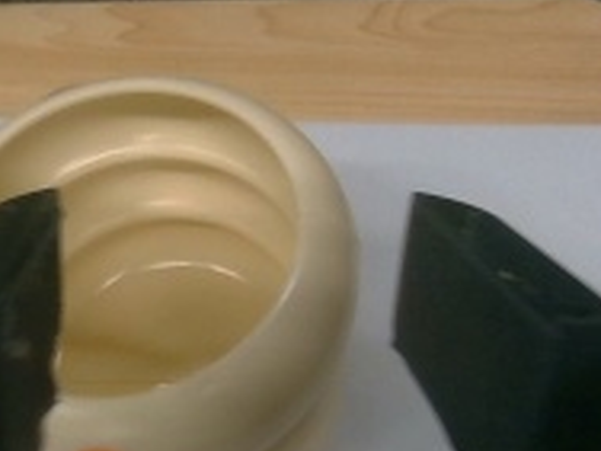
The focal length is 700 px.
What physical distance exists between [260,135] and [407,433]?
11.0cm

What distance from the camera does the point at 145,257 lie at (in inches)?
7.89

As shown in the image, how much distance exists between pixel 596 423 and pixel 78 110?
0.454ft

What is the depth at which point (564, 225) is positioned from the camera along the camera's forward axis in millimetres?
265

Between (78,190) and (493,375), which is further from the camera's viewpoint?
(78,190)

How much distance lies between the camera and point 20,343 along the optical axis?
0.07 meters

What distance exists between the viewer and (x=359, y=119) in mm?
314

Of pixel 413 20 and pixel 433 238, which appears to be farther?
pixel 413 20

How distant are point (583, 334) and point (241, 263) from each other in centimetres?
13.8

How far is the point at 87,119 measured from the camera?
0.18 meters

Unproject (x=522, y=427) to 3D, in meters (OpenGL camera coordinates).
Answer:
(0.022, -0.021, -0.078)

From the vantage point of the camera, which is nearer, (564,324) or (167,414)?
(564,324)

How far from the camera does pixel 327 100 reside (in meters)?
0.32

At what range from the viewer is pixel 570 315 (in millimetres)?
76

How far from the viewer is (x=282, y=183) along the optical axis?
0.557ft

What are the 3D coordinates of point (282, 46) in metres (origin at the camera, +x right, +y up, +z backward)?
(-0.010, 0.087, -0.339)

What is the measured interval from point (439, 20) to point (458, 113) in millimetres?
58

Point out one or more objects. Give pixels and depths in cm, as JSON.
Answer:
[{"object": "cream ribbed holder", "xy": [190, 241], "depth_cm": 20.2}]
